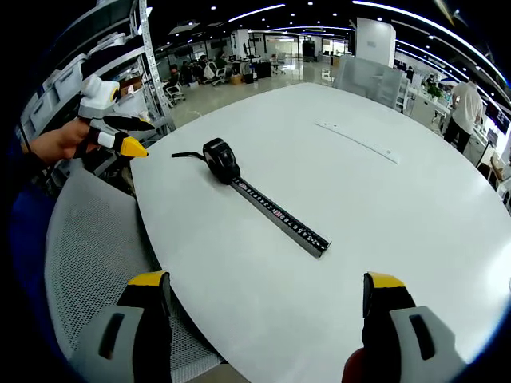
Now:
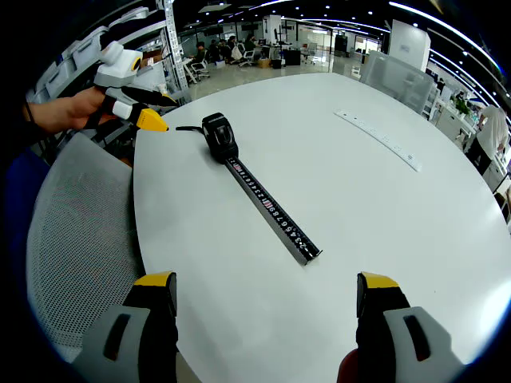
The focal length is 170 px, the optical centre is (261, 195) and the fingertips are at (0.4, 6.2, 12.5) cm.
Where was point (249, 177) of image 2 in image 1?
[255, 193]
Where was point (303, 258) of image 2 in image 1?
[316, 252]
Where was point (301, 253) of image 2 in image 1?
[314, 247]
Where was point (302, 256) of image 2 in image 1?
[315, 250]
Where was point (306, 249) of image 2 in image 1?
[317, 244]
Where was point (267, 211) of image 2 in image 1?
[278, 219]
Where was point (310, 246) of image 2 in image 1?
[321, 241]
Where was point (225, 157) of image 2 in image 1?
[230, 178]
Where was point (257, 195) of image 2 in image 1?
[267, 207]
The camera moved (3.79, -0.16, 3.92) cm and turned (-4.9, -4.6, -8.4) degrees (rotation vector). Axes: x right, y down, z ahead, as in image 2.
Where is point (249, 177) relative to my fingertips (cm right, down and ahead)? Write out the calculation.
Same point in image 1: (255, 193)
Lens distortion: small
Without the rotation = (255, 193) rotated by (4.9, 4.6, 8.4) degrees = (270, 179)
Shift in x = 270 - 249 = 21 px
Pixels from centre = 270 - 261 = 9 px
Depth = (focal length * move right - pixels from centre * move ahead) / shift = (170 * 3.79 - 9 * 3.92) / 21 = (644.3 - 35.28) / 21 = 609.02 / 21 = 29.0 cm
Right of the camera = (x - centre x) * depth / focal length = (249 - 261) * 29.0 / 170 = -2.0 cm
Down from the camera = (y - centre y) * depth / focal length = (177 - 195) * 29.0 / 170 = -3.1 cm
Offset = (right, down, depth) - fingertips = (-2.0, -3.1, 29.0) - (0.4, 6.2, 12.5) = (-2.4, -9.3, 16.5) cm
Between the fingers? no
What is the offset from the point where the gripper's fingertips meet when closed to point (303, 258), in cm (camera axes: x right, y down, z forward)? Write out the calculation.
Same point in image 1: (316, 252)
Lens distortion: too large to triangulate
Depth by eye ~ 19.4 cm
Right of the camera ~ 5.1 cm
Down from the camera ~ 7.7 cm
Offset = (right, down, depth) - fingertips = (5.1, 7.7, 19.4) - (0.4, 6.2, 12.5) = (4.7, 1.5, 6.9) cm
Between the fingers? no
